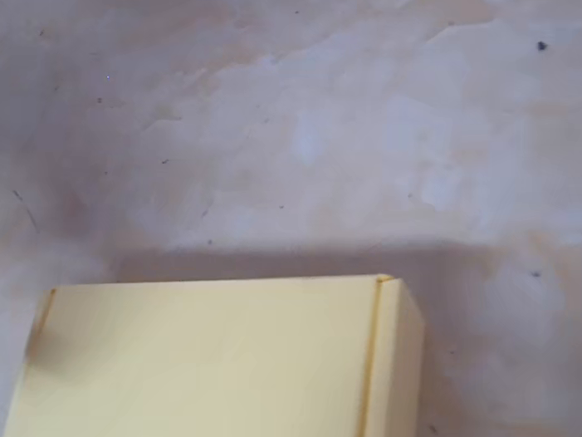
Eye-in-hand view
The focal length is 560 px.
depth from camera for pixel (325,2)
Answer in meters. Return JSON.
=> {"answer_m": 0.288}
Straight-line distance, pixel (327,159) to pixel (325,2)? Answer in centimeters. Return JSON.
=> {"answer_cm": 8.3}
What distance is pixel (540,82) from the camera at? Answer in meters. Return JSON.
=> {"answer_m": 0.221}
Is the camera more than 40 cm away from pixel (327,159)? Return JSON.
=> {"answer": false}
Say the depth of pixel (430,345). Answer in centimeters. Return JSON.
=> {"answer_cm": 19.3}
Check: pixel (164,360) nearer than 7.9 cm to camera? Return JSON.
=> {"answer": false}
